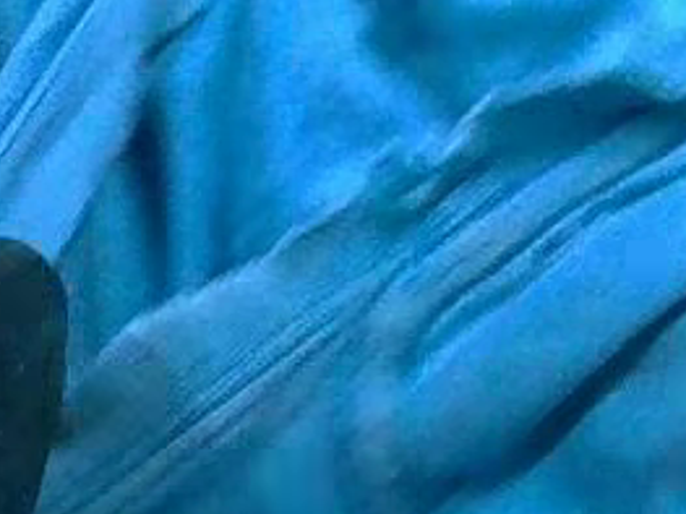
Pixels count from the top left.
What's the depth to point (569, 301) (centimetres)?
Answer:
13.2 centimeters
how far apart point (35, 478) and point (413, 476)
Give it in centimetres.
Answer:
5.0 centimeters
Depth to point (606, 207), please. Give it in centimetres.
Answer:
13.9 centimeters
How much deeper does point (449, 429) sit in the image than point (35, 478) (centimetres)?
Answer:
3.6 centimeters
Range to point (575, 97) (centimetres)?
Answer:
13.9 centimeters
